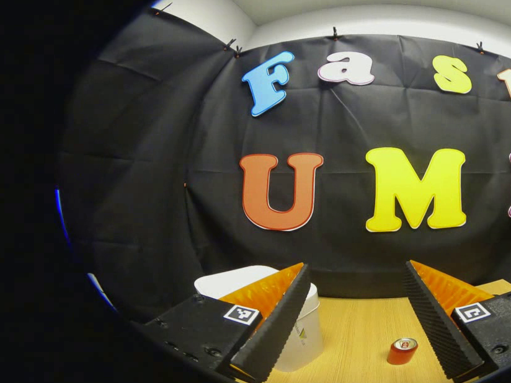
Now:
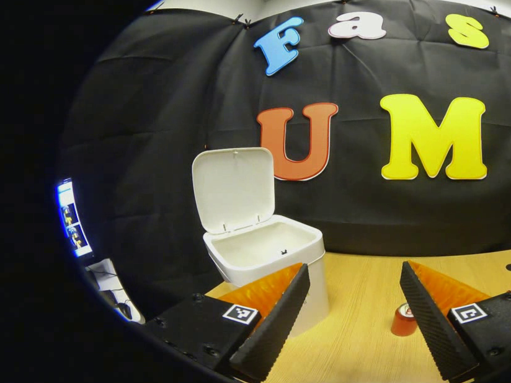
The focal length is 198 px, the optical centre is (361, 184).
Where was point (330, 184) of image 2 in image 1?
[315, 235]
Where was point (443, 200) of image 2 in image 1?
[425, 247]
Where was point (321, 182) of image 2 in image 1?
[305, 232]
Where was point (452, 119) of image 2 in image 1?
[434, 172]
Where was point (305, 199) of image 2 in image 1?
[289, 248]
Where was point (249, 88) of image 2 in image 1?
[233, 128]
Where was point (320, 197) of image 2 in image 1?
[304, 247]
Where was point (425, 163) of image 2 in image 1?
[407, 216]
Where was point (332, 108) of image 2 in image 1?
[318, 160]
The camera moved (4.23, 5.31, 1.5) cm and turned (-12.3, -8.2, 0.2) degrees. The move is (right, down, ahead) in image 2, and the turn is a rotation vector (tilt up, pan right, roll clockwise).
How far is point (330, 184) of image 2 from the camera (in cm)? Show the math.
Match in image 1: (315, 235)
Lens distortion: too large to triangulate
Depth by eye: about 67.6 cm
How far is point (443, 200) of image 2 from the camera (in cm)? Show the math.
Match in image 1: (425, 247)
Lens distortion: too large to triangulate
Depth by eye: about 61.2 cm
